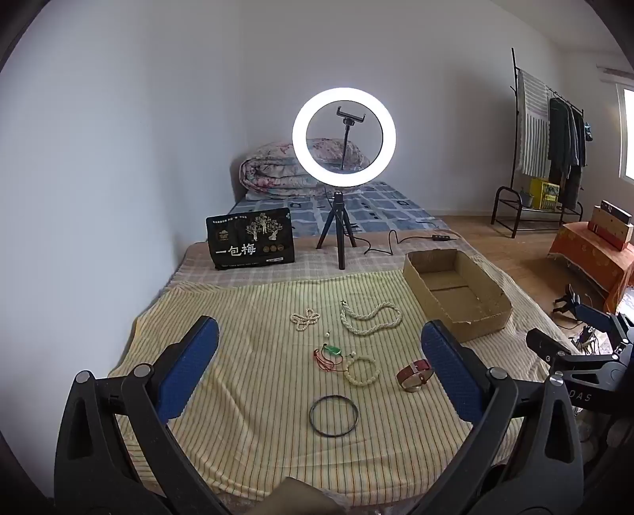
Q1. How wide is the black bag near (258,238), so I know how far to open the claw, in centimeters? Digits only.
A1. 14.6

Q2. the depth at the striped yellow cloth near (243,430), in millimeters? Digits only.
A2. 256

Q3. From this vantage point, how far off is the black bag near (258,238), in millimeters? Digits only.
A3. 641

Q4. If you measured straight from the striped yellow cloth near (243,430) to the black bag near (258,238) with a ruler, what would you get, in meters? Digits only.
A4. 0.477

